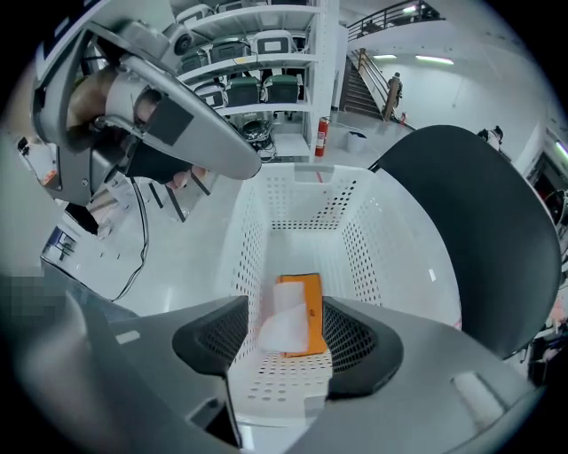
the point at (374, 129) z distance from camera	2.029 m
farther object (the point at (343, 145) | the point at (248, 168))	the point at (343, 145)
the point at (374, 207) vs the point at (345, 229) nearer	the point at (374, 207)
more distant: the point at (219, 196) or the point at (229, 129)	the point at (219, 196)
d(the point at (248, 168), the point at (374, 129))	3.370 m
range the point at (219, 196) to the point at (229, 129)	1.227 m
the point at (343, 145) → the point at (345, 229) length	1.905 m
